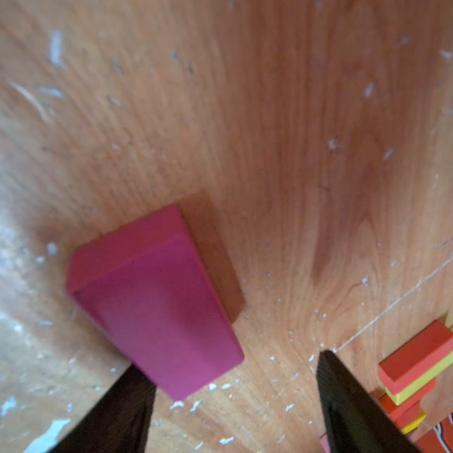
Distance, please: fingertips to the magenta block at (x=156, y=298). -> around 4.7 centimeters
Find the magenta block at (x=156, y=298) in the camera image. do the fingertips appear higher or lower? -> lower
